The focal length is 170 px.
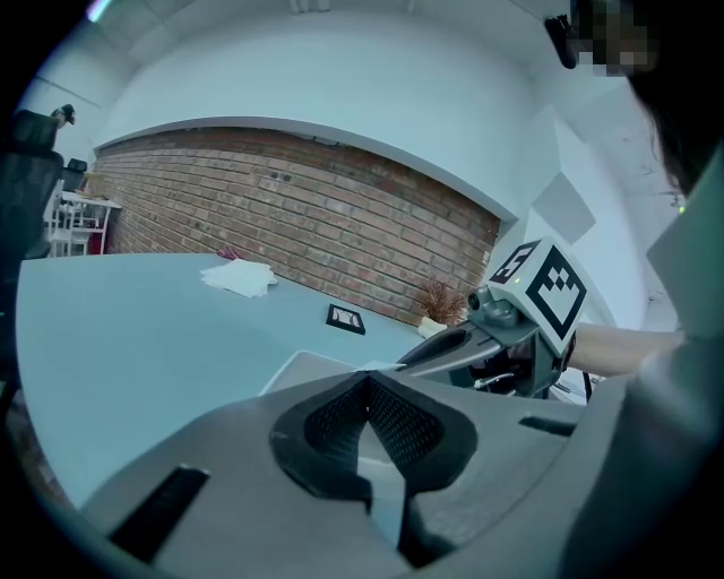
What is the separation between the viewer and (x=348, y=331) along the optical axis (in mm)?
452

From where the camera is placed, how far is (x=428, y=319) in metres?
0.647

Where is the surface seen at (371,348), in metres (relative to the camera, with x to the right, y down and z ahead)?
(0.022, 0.146, 0.401)

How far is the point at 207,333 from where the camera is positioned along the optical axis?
213 mm

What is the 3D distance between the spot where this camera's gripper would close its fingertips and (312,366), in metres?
0.106

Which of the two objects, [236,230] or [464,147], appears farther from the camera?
[236,230]

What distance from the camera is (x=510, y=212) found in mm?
589

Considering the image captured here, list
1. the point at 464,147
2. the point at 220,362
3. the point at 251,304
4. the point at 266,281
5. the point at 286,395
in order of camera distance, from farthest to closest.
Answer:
the point at 464,147 → the point at 266,281 → the point at 251,304 → the point at 220,362 → the point at 286,395

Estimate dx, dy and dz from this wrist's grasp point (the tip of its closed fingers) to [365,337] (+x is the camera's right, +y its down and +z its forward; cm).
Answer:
(0.2, 8.0, 34.6)

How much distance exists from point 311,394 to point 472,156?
93.0cm

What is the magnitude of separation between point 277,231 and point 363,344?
25.04 inches

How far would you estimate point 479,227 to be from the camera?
729mm

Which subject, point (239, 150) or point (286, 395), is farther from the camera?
point (239, 150)

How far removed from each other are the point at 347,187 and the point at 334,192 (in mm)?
66

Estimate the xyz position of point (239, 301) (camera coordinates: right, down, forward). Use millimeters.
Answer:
(-296, 31, 360)

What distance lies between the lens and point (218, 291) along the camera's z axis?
0.354 meters

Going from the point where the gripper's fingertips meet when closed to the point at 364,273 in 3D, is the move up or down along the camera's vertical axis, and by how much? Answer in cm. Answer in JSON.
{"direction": "up", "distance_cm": 12.3}

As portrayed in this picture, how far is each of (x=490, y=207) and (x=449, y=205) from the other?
0.194 m

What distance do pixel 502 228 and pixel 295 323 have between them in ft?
3.288

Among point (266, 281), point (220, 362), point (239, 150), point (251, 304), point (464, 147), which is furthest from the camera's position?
point (239, 150)

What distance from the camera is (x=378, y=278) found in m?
0.754

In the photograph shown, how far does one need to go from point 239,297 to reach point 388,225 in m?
0.626

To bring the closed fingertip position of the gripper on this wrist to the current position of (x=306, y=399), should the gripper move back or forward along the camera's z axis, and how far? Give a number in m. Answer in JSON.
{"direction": "back", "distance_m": 0.042}

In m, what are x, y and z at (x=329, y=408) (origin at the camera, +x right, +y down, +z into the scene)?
(-0.015, 0.054, 0.067)

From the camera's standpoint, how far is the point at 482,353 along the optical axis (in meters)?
0.113

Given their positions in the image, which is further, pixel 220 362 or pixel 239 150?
pixel 239 150

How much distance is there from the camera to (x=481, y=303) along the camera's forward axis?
0.155m
